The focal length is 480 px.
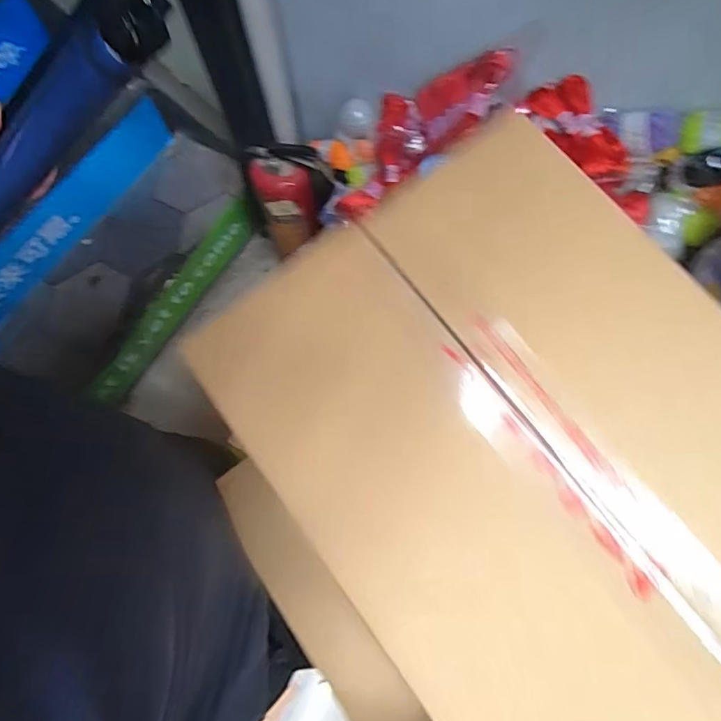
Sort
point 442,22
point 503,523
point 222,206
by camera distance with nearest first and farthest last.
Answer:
point 503,523 < point 442,22 < point 222,206

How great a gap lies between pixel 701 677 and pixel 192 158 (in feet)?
4.473

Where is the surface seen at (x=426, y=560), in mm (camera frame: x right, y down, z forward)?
(27, 77, 204)

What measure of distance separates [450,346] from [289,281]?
0.077m

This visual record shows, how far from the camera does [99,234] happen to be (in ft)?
3.825

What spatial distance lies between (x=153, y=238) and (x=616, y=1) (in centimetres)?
105.2

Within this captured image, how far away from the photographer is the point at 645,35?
55.6cm

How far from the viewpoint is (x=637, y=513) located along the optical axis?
0.192 metres

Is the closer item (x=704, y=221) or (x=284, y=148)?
(x=704, y=221)

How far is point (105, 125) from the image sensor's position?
3.529ft

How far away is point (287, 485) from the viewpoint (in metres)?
0.215

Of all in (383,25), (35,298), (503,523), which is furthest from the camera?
(35,298)

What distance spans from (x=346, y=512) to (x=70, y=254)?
1182 mm

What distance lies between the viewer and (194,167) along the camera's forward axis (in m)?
1.239

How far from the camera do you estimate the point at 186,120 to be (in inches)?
46.36

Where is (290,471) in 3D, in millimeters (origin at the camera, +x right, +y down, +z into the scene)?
(-29, 44, 215)

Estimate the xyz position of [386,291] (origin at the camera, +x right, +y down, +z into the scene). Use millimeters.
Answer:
(12, -31, 209)

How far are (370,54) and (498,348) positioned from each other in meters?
0.829

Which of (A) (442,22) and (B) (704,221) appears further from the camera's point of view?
(A) (442,22)

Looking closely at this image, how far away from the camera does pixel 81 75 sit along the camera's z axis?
29.3 centimetres

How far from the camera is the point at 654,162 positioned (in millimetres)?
613

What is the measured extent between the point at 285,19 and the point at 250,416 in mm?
883

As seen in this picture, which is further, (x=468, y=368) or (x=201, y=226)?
(x=201, y=226)
